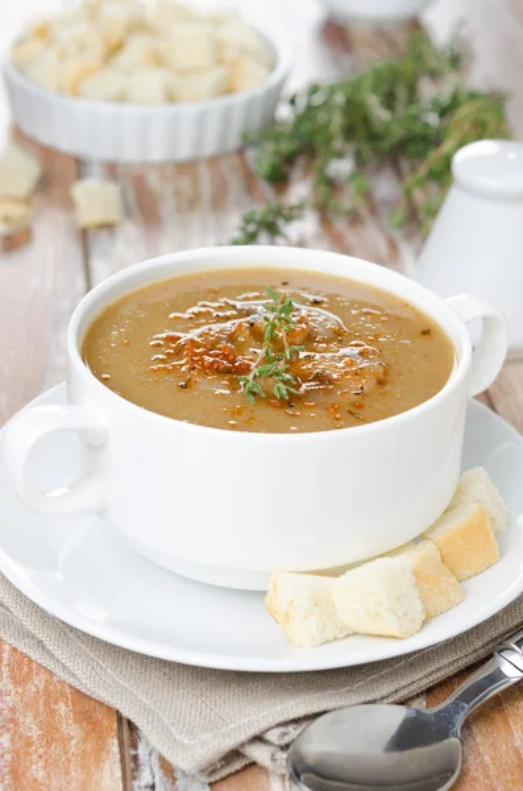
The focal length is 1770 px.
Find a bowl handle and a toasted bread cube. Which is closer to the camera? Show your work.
Bowl handle: at (486, 342), depth ≈ 53.5 cm
Toasted bread cube: at (380, 599), depth ≈ 45.1 cm
Comparison: 45.1 < 53.5
Answer: toasted bread cube
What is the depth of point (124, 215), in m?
0.740
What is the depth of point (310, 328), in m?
0.505
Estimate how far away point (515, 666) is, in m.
0.469
